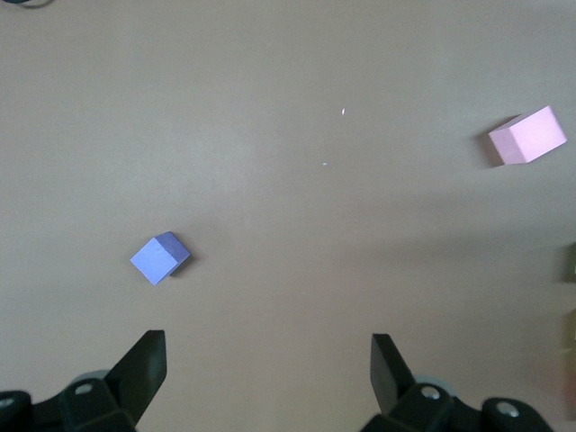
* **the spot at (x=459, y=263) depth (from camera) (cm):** 59.7
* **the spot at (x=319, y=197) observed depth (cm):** 60.0
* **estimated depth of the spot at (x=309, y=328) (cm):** 63.0
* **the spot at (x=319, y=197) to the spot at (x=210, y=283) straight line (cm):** 25.1
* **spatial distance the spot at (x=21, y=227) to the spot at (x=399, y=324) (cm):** 71.7
